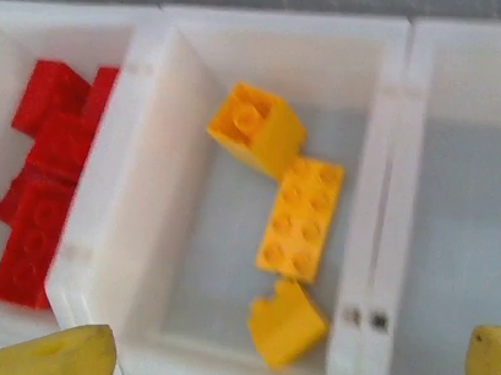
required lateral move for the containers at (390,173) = right
